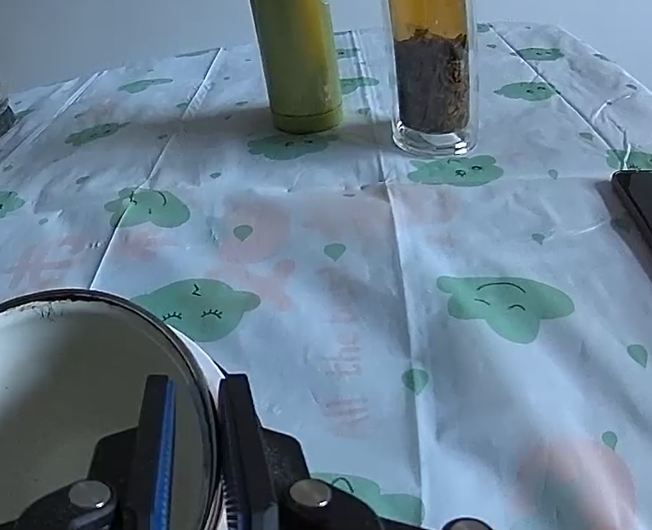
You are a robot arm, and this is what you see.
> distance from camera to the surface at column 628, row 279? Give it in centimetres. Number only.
25.0
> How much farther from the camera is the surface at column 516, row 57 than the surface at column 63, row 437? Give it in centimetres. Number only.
38.0
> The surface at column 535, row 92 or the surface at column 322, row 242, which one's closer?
surface at column 322, row 242
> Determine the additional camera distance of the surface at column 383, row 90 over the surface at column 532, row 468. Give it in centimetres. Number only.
28.3
